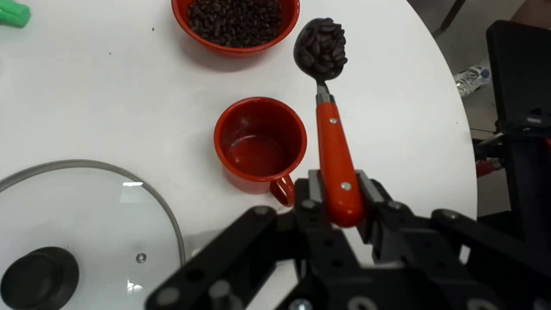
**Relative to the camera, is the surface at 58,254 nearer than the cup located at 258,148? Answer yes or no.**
yes

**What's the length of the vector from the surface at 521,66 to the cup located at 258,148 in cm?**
40.7

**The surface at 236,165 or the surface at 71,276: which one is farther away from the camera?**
surface at 236,165

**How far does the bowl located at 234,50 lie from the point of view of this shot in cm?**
37.2

